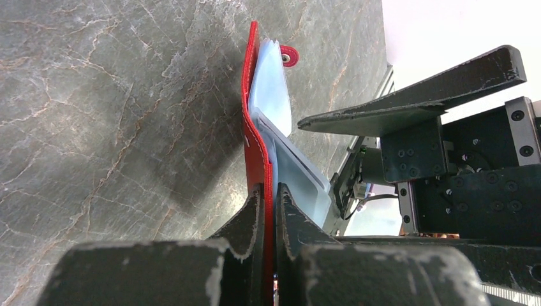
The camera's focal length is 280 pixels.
pixel [388, 52] vs pixel [280, 86] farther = Pixel [388, 52].
viewer distance to pixel [101, 212] = 148mm.
pixel [155, 124] camera depth = 170mm.
more remote of pixel [240, 43] and pixel [391, 12] = Pixel [391, 12].
viewer distance to pixel [121, 238] = 158mm.
point-to-point distance pixel [121, 238]–pixel [391, 12] = 631mm.
true distance pixel [240, 43] to pixel [388, 52] = 524mm.
